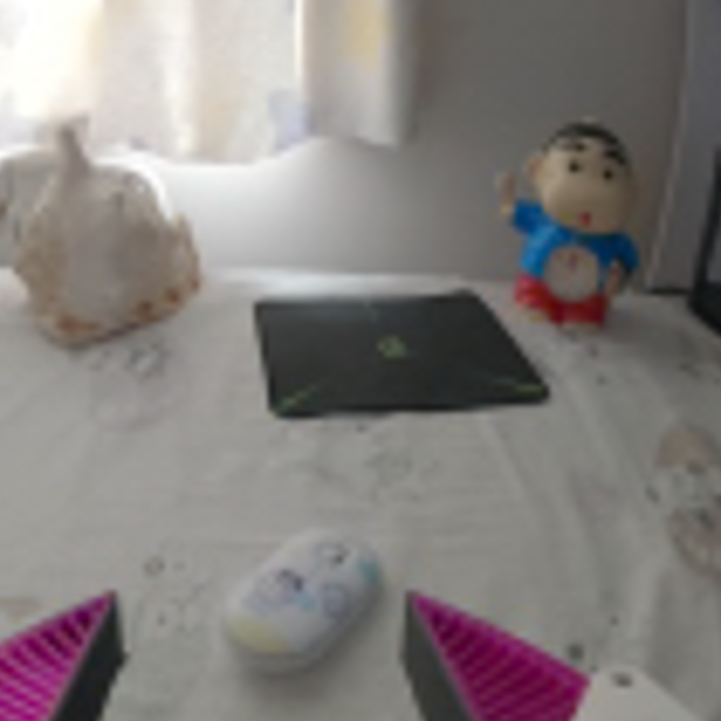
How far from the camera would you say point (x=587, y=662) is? 29.5 cm.
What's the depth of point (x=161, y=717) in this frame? Roughly 24.0 cm.
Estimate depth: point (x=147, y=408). Point (x=147, y=408) sits about 45.0 cm away.
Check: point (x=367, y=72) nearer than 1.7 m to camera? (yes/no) Yes
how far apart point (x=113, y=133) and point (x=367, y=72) My estimate is 36.3 cm.
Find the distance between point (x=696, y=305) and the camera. That's 73.3 cm.
